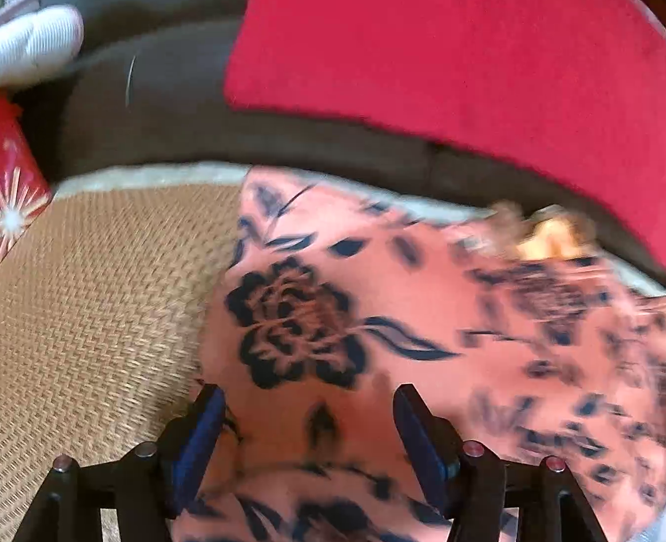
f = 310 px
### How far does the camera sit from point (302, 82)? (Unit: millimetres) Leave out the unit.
294

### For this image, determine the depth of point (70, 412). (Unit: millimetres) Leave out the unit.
143

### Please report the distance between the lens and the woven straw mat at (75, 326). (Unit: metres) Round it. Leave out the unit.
0.18

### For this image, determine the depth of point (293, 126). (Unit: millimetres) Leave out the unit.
320

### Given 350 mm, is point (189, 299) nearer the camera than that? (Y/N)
Y

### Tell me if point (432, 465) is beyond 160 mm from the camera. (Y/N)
N

